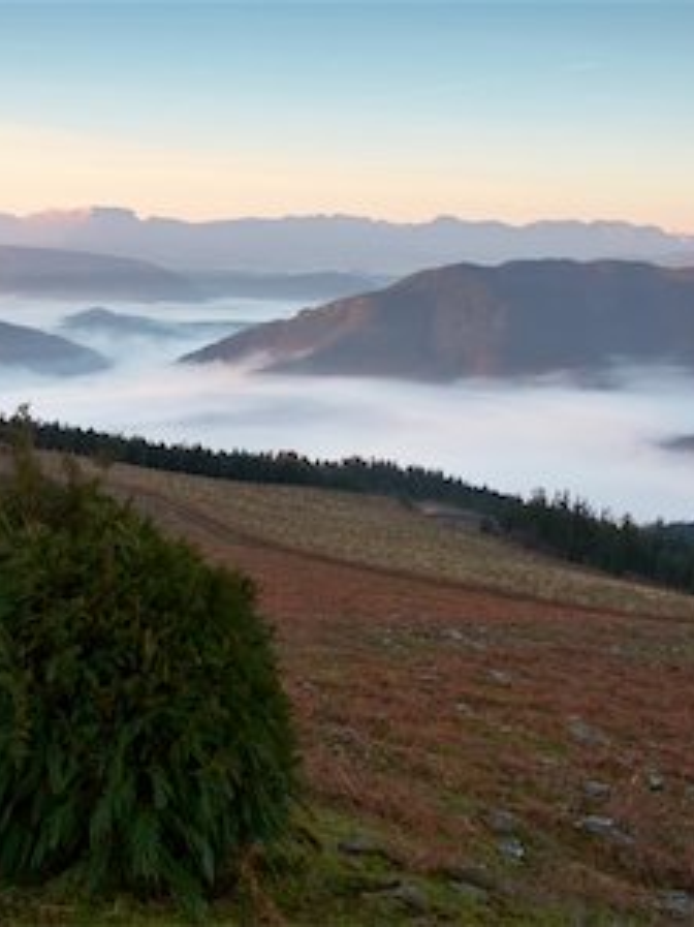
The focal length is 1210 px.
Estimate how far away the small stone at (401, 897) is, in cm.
606.6
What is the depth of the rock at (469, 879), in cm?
680.1
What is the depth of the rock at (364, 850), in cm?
671.3
